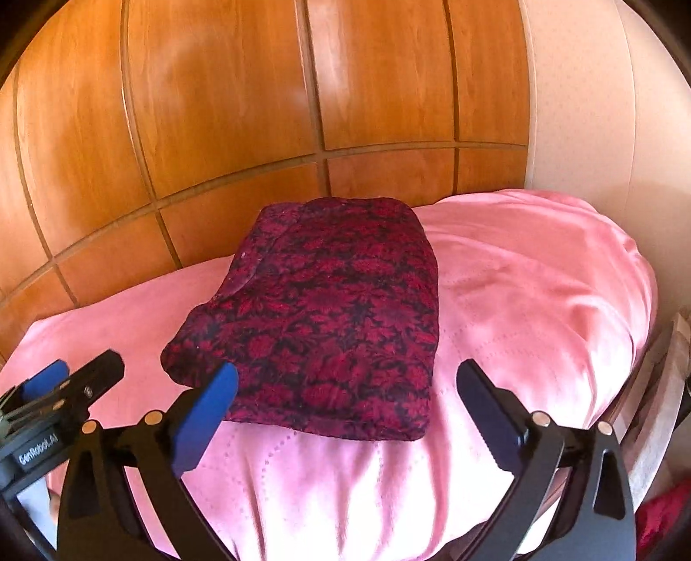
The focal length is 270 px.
**Question:** From this vantage point, how far off is the pink bed cover near (542, 280) in cm?
**Answer:** 35.8 centimetres

**Question:** What's the range from the camera to the spot at pixel (354, 355) in cm?
**Answer:** 18.5 centimetres

